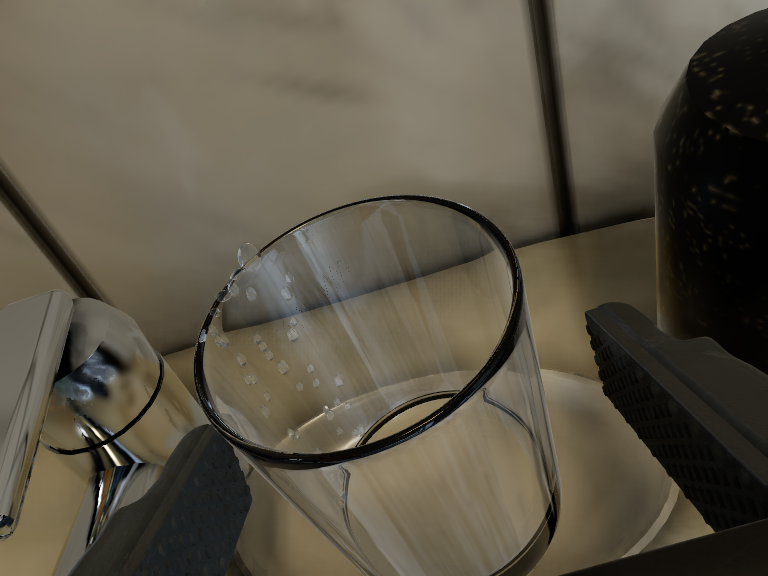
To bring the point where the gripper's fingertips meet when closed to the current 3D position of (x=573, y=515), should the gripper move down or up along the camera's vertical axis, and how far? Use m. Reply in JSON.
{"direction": "down", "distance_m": 0.037}

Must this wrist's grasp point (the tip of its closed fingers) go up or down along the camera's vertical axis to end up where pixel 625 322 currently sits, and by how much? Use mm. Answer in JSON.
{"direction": "up", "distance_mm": 23}

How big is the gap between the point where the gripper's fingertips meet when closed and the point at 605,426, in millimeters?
77

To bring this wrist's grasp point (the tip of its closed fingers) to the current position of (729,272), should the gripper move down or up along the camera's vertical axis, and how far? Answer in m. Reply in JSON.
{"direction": "up", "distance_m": 0.035}

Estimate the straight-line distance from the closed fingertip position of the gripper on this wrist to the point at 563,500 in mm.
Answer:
68

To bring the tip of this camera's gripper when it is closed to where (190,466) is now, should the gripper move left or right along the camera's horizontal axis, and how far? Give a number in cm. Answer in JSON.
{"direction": "left", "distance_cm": 5.1}

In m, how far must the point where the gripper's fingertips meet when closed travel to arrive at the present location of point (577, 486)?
0.07

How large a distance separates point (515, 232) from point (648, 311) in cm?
6.8

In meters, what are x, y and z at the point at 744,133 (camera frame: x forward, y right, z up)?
(0.144, 0.073, 0.031)

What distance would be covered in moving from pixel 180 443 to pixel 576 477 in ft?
0.40

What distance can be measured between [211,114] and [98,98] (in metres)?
0.04

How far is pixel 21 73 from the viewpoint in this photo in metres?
0.23

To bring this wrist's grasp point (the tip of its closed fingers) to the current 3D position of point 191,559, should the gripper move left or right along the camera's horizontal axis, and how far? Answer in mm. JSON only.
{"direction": "left", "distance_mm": 46}

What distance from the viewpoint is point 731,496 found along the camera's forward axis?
0.347ft

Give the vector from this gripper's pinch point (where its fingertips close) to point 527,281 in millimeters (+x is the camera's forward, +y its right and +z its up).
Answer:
(108, 51, 34)

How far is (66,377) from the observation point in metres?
0.20

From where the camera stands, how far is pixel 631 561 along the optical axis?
69mm

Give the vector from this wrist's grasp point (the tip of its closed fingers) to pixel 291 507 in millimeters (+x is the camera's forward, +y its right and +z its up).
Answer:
(55, -39, -43)

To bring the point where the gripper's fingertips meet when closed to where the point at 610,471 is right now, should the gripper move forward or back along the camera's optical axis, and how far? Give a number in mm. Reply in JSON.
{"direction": "forward", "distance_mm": 35}

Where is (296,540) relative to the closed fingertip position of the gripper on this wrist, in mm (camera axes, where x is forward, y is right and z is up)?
(47, -36, -51)
